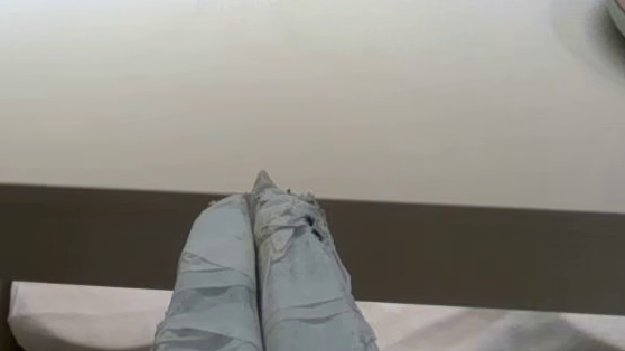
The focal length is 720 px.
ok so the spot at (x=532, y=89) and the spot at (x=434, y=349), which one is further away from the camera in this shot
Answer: the spot at (x=434, y=349)
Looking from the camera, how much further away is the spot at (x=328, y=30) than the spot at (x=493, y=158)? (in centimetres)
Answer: 10.1 cm
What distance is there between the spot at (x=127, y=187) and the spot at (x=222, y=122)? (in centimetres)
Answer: 8.2 cm
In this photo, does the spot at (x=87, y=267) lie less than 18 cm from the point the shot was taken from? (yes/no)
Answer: no
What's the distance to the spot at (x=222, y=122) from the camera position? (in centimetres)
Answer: 45.2 cm
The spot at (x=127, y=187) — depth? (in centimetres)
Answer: 39.8 cm
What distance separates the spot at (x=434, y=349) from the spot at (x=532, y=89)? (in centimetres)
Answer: 29.9 cm
